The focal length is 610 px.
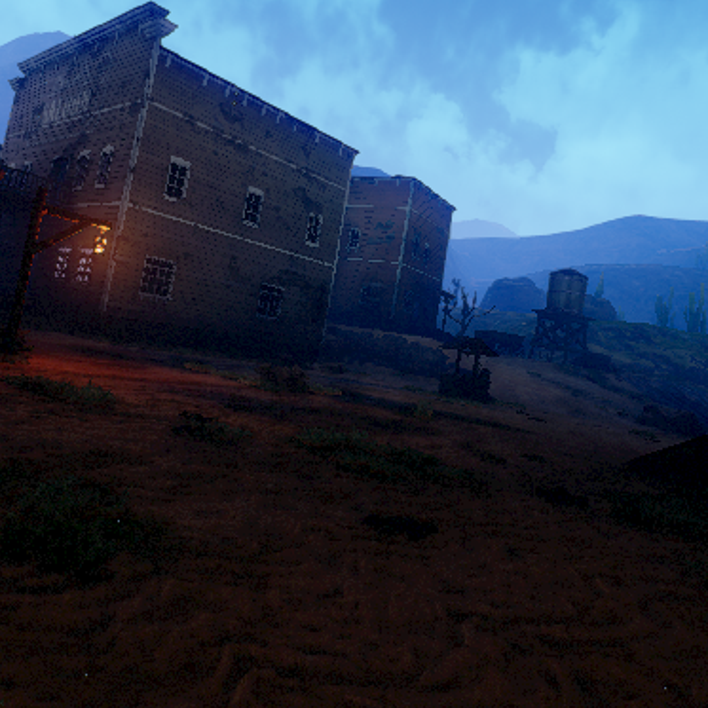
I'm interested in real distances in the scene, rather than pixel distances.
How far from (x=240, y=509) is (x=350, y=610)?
64.5 inches

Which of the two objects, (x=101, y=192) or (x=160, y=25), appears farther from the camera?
(x=101, y=192)

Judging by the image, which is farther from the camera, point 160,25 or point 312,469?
point 160,25

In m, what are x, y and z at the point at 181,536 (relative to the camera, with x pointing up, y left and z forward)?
(-1.17, 1.15, 4.14)

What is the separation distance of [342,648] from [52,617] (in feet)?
4.41

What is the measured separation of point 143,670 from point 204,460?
383cm

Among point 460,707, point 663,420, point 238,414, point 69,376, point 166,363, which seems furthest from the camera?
point 663,420

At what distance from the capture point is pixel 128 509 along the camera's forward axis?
445cm

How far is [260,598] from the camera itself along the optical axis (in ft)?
11.5

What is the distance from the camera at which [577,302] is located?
4306 cm

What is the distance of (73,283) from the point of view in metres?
22.8

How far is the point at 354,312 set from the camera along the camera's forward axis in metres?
43.9

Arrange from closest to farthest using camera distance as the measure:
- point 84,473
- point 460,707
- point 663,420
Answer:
1. point 460,707
2. point 84,473
3. point 663,420

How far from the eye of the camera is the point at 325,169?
29022 millimetres

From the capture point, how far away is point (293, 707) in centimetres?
260

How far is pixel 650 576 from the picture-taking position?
486cm

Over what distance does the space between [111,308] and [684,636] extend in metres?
21.0

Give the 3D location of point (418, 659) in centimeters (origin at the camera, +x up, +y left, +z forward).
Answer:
(-144, -30, 320)

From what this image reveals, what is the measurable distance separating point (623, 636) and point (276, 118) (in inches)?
1020

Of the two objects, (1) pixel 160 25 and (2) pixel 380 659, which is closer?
(2) pixel 380 659

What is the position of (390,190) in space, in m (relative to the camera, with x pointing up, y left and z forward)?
(11.96, -2.56, 43.06)

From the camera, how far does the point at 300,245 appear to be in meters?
28.5

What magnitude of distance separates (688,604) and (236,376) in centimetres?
1223
